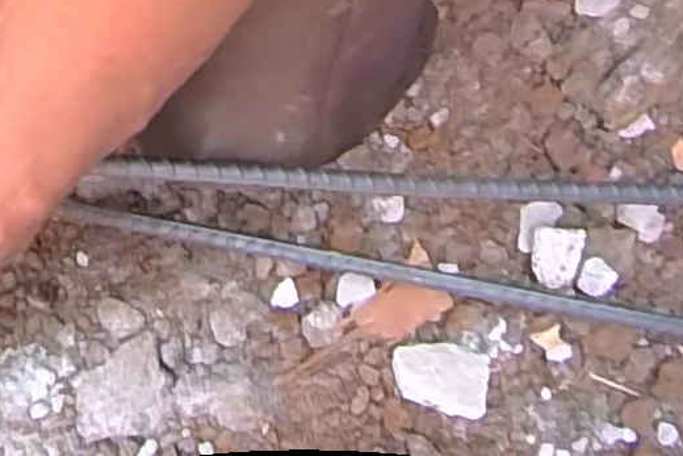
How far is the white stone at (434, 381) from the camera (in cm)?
46.4
